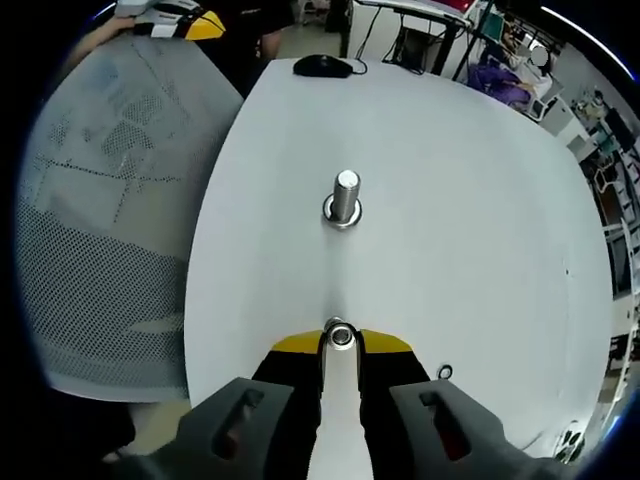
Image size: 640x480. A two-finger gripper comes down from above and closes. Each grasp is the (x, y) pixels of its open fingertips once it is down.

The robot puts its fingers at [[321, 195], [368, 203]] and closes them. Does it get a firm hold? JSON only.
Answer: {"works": true}

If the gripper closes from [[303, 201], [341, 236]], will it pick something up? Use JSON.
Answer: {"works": false, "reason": "misses"}

